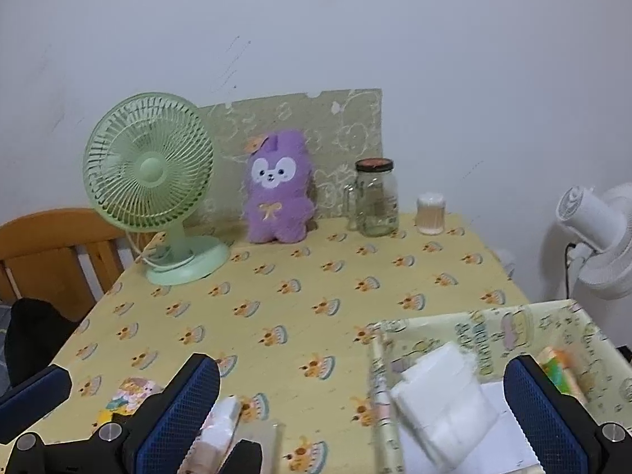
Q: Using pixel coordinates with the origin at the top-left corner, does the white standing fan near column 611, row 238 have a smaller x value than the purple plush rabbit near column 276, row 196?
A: No.
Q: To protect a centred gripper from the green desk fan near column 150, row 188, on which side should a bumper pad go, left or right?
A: Left.
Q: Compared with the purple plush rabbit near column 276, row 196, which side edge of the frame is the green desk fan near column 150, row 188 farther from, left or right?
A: Right.
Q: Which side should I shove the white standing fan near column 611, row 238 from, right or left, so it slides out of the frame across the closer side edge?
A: Left.
